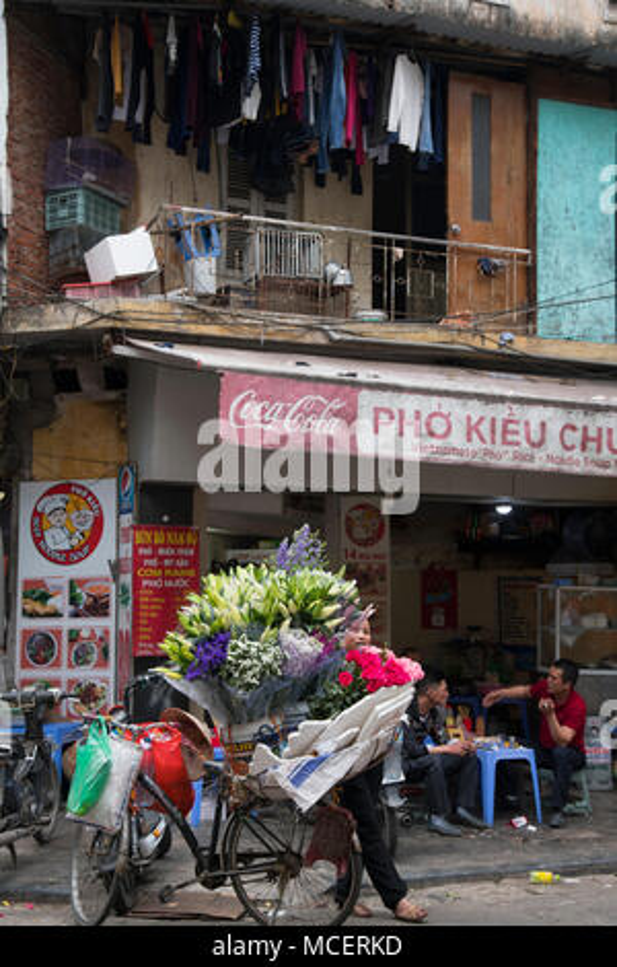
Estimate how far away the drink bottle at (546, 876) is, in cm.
770.3
